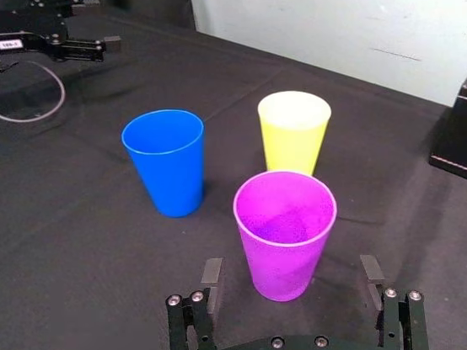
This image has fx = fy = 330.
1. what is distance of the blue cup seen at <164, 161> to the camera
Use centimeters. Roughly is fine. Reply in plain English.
The z-distance from the camera to the blue cup seen at <164, 161> is 25 cm.
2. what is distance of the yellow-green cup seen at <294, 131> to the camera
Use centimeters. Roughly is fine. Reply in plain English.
The z-distance from the camera to the yellow-green cup seen at <294, 131> is 27 cm.
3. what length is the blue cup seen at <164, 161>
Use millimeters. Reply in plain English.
The longest visible dimension of the blue cup seen at <164, 161> is 93 mm.
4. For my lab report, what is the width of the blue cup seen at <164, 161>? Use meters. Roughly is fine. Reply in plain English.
A gripper closing on the blue cup seen at <164, 161> needs an opening of about 0.06 m.
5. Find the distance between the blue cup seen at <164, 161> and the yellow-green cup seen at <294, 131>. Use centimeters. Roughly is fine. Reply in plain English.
From the blue cup seen at <164, 161> to the yellow-green cup seen at <294, 131> it is 10 cm.
